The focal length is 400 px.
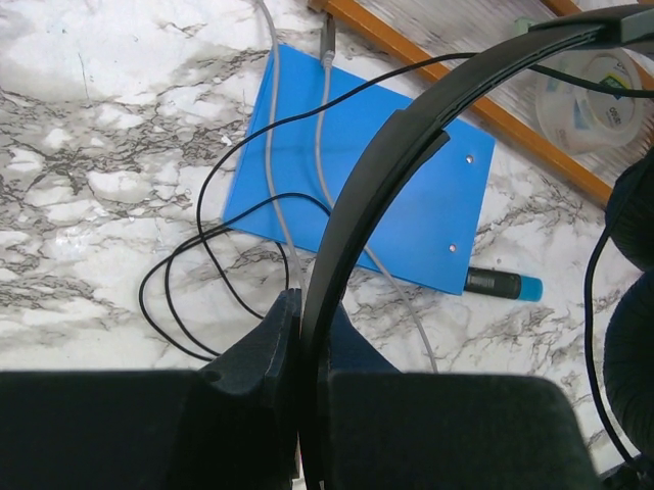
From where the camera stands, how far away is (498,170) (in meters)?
0.426

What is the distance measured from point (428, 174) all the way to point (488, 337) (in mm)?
183

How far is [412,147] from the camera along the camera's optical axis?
77 millimetres

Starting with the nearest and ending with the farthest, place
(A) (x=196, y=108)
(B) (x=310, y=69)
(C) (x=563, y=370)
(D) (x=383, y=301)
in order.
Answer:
1. (A) (x=196, y=108)
2. (B) (x=310, y=69)
3. (D) (x=383, y=301)
4. (C) (x=563, y=370)

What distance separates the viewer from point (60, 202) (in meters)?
0.266

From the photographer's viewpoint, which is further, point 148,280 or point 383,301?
point 383,301

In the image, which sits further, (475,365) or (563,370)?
(563,370)

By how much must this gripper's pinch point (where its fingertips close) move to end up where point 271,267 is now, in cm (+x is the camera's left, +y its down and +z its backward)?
(4.1, -0.4, -17.4)

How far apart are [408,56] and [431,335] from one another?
0.257 meters

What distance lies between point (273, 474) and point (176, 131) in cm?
28.1

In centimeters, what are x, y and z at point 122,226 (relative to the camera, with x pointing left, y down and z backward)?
(14.7, -1.7, -28.0)

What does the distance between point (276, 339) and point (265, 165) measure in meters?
0.242

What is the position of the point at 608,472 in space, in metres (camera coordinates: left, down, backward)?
(-0.341, 0.272, -0.486)

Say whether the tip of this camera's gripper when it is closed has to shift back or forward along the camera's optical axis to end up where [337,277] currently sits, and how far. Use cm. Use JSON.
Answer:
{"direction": "back", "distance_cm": 6.6}

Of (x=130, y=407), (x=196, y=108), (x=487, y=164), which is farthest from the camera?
(x=487, y=164)

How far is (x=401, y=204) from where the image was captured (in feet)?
1.169

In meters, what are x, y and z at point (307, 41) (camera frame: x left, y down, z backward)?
(0.020, -0.179, -0.341)

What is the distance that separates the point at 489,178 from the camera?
0.421 meters

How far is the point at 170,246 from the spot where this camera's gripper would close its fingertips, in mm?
183

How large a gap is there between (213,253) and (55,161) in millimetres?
120

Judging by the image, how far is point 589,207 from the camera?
48.5 cm

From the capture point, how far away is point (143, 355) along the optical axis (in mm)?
284

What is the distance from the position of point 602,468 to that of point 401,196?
0.431 meters

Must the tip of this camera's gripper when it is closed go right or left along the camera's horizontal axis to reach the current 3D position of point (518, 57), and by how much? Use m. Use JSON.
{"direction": "right", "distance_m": 0.045}

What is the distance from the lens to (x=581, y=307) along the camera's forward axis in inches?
18.68

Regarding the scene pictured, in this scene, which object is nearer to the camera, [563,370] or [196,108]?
[196,108]

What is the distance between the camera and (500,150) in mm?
428
